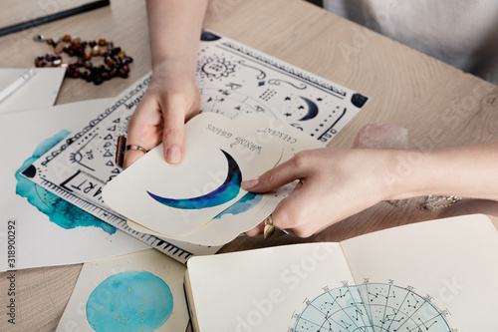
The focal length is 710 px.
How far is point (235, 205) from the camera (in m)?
0.702
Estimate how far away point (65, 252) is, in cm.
70.5
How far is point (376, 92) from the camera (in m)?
0.844
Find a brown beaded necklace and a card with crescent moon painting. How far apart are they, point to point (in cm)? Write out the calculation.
Brown beaded necklace: at (85, 58), depth: about 89.0 cm
Card with crescent moon painting: at (243, 203), depth: about 70.3 cm
Offset across the image: about 26.5 cm
Depth offset = 89.0 - 70.3 = 18.7 cm
Total distance = sqrt(offset across the image^2 + depth offset^2) = sqrt(26.5^2 + 18.7^2) = 32.4 cm
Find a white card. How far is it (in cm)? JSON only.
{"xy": [192, 176], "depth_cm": 72.6}
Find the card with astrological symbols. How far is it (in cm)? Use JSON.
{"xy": [219, 95], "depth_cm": 84.5}
